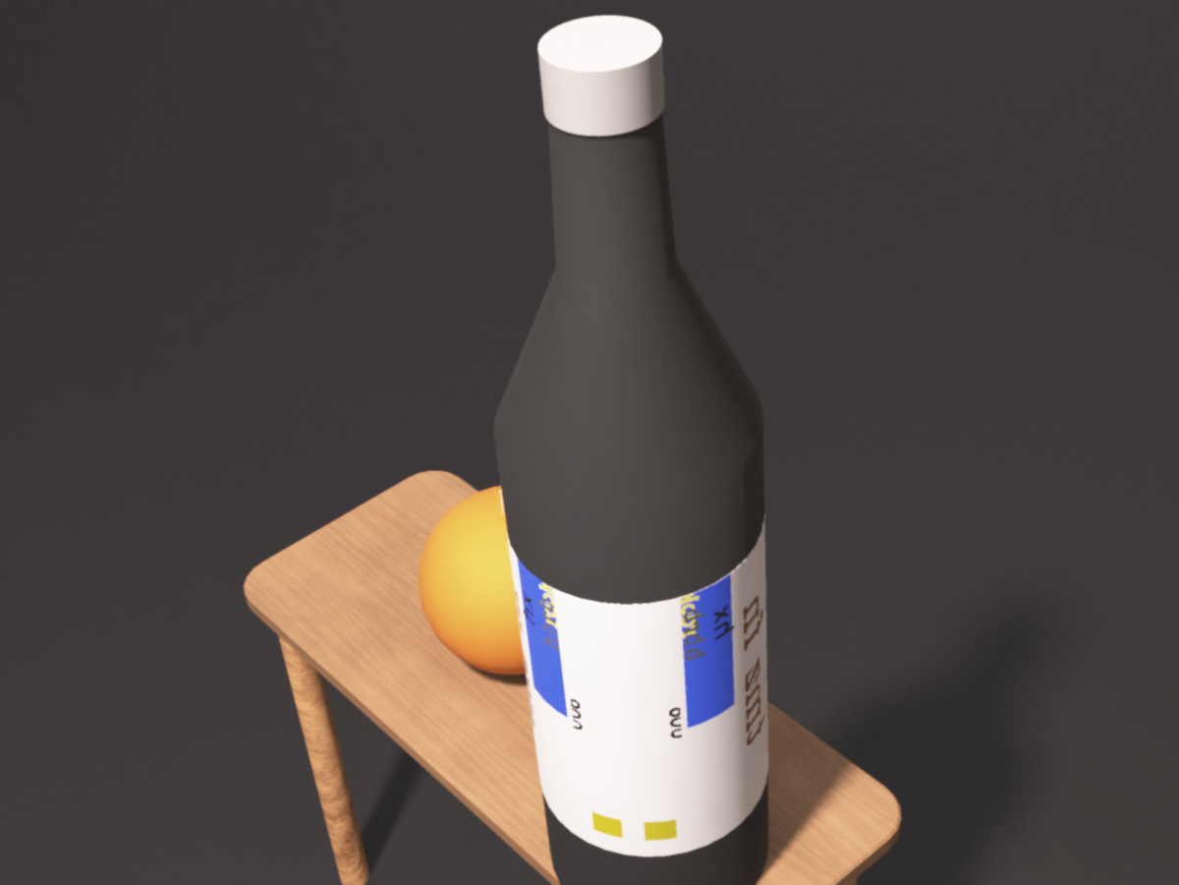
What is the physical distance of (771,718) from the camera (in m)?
0.66

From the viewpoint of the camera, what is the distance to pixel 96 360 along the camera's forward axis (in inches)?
46.81

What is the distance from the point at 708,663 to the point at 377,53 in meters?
1.11

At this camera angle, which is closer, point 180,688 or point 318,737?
point 318,737

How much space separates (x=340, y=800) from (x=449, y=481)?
0.503 ft

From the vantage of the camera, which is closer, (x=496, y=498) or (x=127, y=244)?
(x=496, y=498)

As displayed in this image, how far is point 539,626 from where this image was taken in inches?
20.33

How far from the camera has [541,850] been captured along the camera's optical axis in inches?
24.21

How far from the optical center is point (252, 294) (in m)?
1.24

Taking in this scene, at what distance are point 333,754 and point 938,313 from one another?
56.1cm

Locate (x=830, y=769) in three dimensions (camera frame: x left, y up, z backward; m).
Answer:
(-0.086, -0.117, -0.634)

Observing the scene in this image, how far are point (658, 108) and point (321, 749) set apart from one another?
424 millimetres

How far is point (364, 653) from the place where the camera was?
2.287 feet

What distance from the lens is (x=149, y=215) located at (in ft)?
4.38

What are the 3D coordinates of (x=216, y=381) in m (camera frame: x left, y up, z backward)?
(0.245, 0.040, -1.160)

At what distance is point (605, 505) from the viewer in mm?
470

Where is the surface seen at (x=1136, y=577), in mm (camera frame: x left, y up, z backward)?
(-295, -73, -955)

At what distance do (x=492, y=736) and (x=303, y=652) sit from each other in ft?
0.31

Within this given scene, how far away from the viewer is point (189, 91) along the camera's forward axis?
4.894ft

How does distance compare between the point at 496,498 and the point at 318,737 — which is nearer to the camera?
the point at 496,498

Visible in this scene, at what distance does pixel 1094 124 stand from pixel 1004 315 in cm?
26.8

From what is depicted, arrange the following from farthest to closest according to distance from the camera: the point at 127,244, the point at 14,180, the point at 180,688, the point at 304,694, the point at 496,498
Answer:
the point at 14,180 → the point at 127,244 → the point at 180,688 → the point at 304,694 → the point at 496,498

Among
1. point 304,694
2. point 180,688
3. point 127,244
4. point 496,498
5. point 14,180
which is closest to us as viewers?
point 496,498
